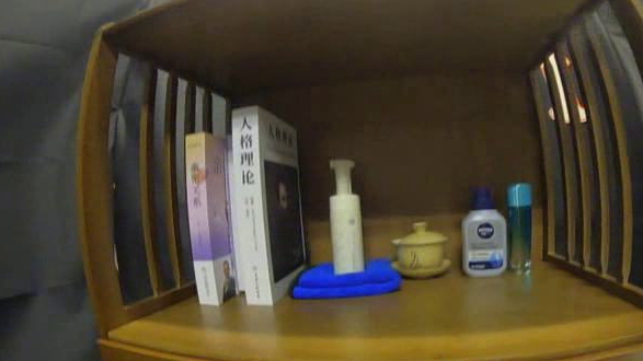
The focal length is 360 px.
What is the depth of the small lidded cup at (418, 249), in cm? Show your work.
True size ≈ 7.6 cm
Opposite edges: (394, 249), (448, 249)
Size in pixels = 448 − 394 = 54 px
Distance from the camera = focal length × true size / size in pixels = 360 × 7.6 / 54 = 50.7 cm
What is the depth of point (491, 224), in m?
0.466
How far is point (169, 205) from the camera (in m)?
0.424
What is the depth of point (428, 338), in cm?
28.5
